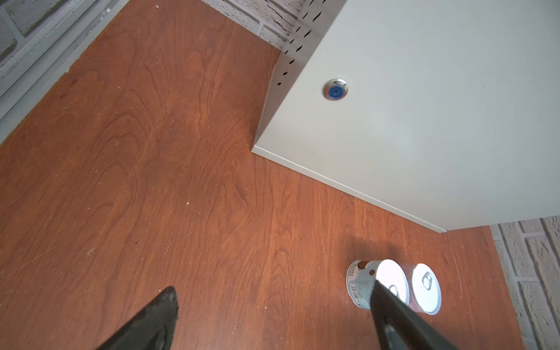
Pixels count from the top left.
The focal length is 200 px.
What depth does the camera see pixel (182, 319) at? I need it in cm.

23.8 centimetres

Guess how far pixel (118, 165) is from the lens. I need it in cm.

26.2 centimetres

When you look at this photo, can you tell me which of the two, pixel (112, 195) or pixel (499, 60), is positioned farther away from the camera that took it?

pixel (112, 195)

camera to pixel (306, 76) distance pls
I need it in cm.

21.3 centimetres

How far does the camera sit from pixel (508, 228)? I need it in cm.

64.7 centimetres

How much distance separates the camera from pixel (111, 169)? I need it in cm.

25.6 centimetres

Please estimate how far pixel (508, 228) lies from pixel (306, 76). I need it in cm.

89.0 centimetres

